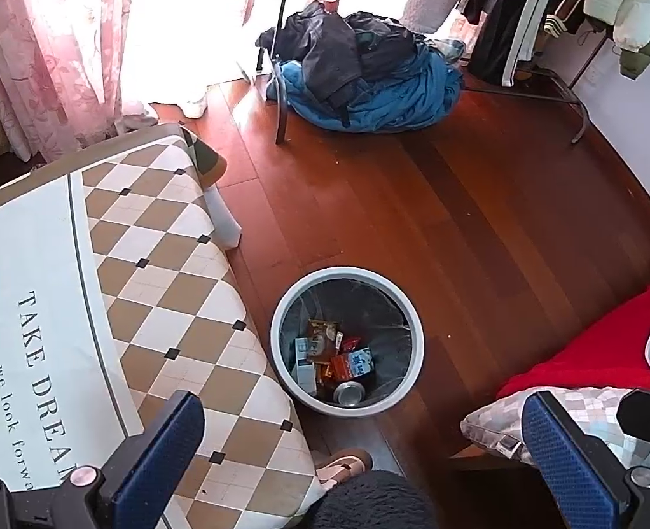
Query: Going by depth from the camera, is the red blanket the nearer one relative to point (418, 224)? Answer yes or no.
Result: yes
Query: Depth ordering question: point (396, 159) in front of the can at (350, 393) relative to the camera? Answer yes or no.
Result: no
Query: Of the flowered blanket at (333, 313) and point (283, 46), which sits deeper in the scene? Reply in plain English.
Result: The camera can't see the flowered blanket from here.
Query: What depth would a depth sensor at the camera report for point (437, 76)? Reply in plain English.
Result: The distance between the lens and point (437, 76) is 43.6 inches.
Query: At which pixel can you see a diamond-pattern cloth, and how far away, in inches?
Result: (40, 307), 15.6 inches
Query: Point to the coat rack.
Result: (577, 101)
Query: Find the depth of point (446, 134). Reply in plain English.
Result: From the viewpoint of this photo, point (446, 134) is 52.7 inches away.
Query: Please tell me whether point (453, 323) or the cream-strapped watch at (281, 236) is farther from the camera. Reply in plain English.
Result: There isn't a cream-strapped watch in this view.
